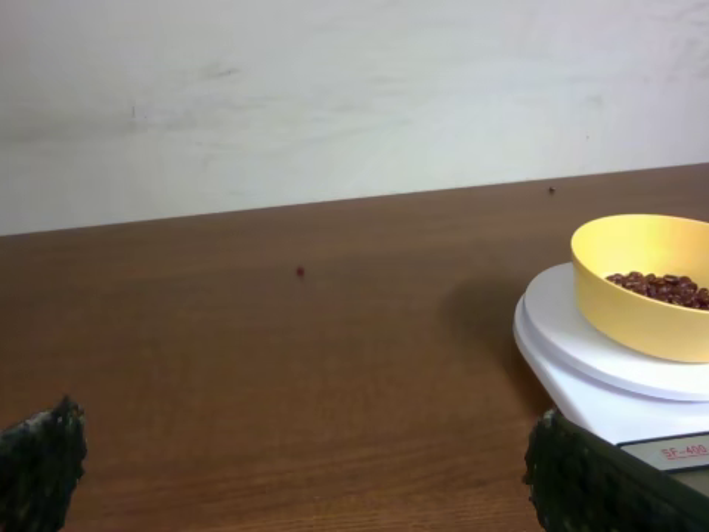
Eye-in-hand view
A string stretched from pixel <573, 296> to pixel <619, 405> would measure three inches.
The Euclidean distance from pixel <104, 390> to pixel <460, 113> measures nineteen inches.
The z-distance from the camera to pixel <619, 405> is eleven inches.
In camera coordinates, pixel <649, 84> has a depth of twenty-four inches.
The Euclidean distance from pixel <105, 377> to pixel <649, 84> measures twenty-seven inches.
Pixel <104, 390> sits thirteen inches from the camera.
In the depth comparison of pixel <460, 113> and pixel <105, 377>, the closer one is pixel <105, 377>.
